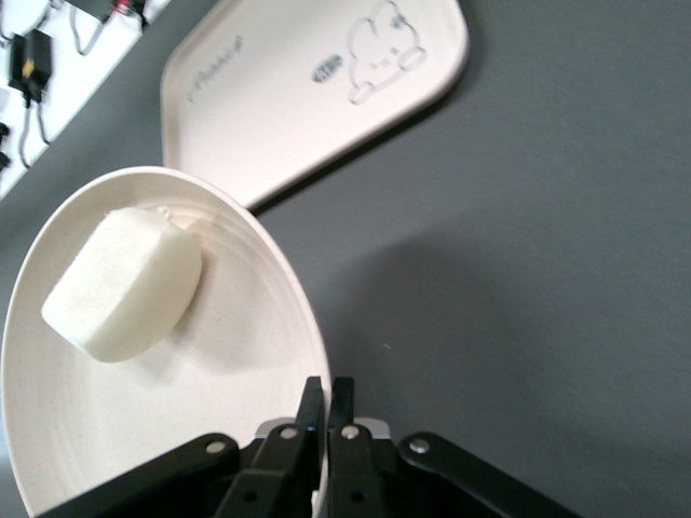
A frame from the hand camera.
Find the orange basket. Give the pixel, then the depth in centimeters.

There isn't an orange basket in this view.

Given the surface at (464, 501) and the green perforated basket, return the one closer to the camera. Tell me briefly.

I can't spot any green perforated basket.

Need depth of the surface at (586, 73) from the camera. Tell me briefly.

Estimated at 20.7 centimeters.

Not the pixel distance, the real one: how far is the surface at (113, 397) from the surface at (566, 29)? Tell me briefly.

30.4 centimeters or so.

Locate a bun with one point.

(125, 287)

